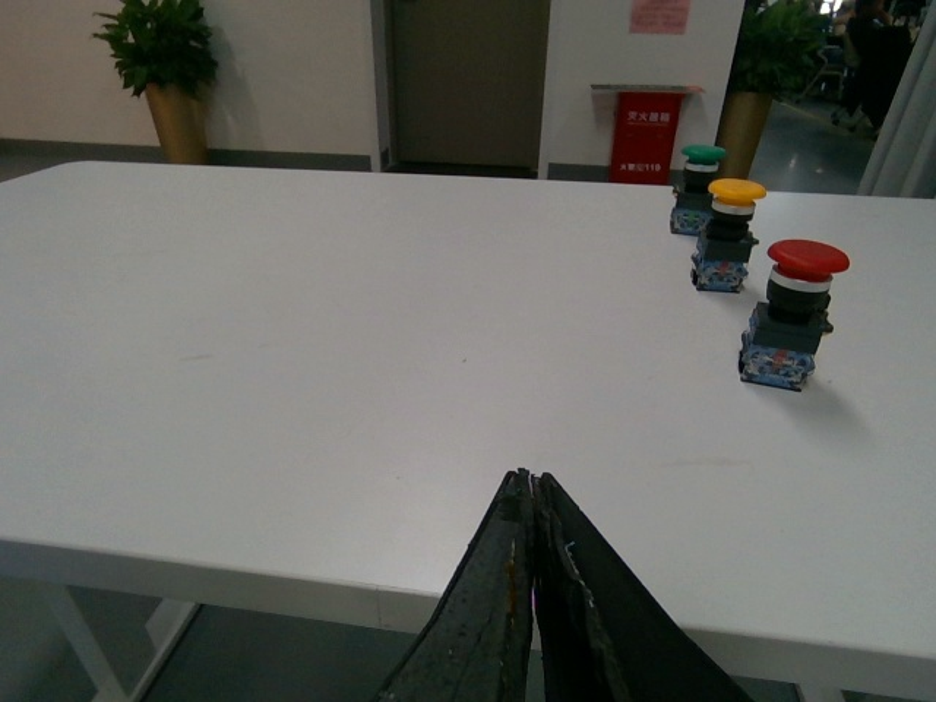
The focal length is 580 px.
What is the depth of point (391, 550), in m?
0.222
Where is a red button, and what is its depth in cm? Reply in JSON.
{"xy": [805, 259], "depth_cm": 27.5}
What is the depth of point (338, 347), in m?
0.356
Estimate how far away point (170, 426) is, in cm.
28.8
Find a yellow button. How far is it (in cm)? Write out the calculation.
Position in the image: (733, 190)
Edge pixels: (710, 192), (765, 192)
Span in pixels = 765 - 710 = 55 px
Physical span: about 3.5 cm
Depth = focal length * physical span / span in pixels = 580 * 3.5 / 55 = 36.9 cm
